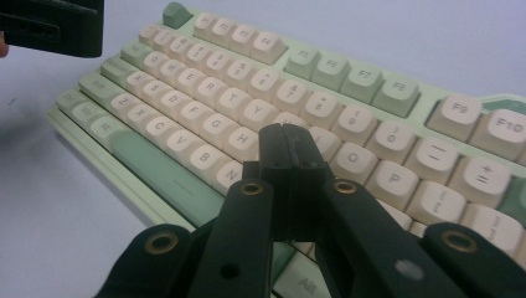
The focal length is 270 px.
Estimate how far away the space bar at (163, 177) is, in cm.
13.5
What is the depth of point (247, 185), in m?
0.075
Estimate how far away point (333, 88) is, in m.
0.152
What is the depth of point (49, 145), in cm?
19.3
